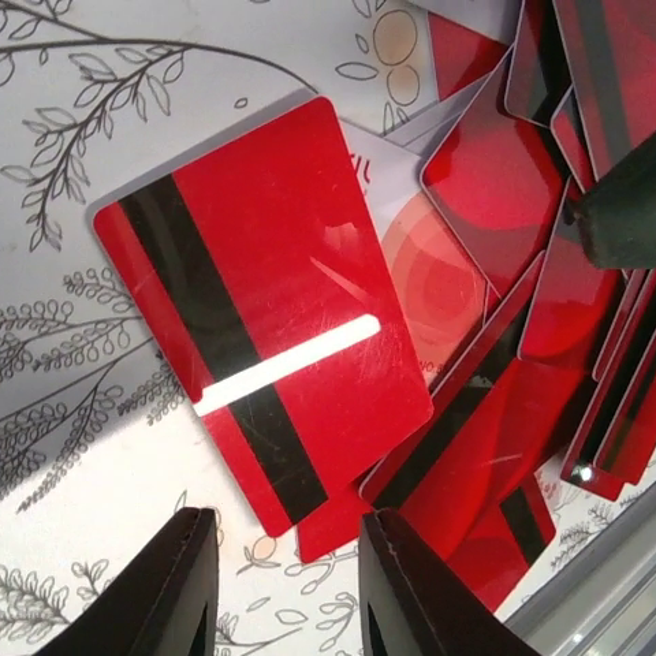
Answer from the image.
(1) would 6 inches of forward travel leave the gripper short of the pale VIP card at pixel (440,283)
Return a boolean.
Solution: false
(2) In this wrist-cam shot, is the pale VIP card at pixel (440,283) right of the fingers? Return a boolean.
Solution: true
